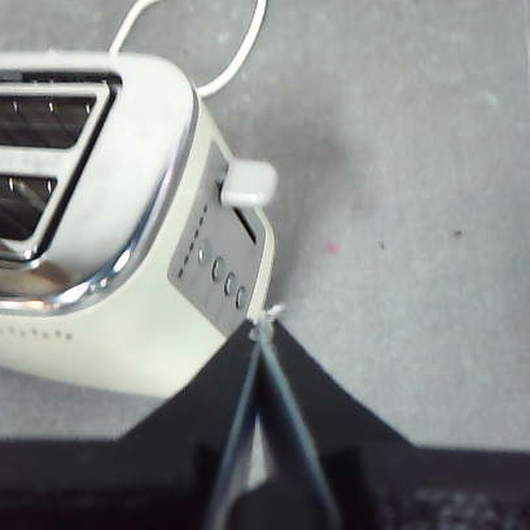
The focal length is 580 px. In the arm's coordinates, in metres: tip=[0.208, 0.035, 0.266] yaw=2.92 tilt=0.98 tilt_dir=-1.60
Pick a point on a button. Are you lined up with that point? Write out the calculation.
Button: at (218, 270)
Going straight down, the gripper lands at: (385, 499)
Gap right in the picture: about -0.070 m
Gap up in the picture: about 0.102 m
Picture right, in the arm's axes = (cos(yaw), sin(yaw)) = (cos(2.92), sin(2.92)) = (-0.976, 0.220)
Picture up, in the arm's axes = (-sin(yaw), cos(yaw)) = (-0.220, -0.976)
Move = gap right * picture right + gap up * picture up = -0.070 * (-0.976, 0.220) + 0.102 * (-0.220, -0.976) = (0.046, -0.115) m
New position = tip + move = (0.208, 0.035) + (0.046, -0.115) = (0.254, -0.080) m
Distance to move = sqrt(0.046^2 + (-0.115)^2) = 0.124 m
Lined up (within 0.02 m)? 0.124 >= 0.02, so no
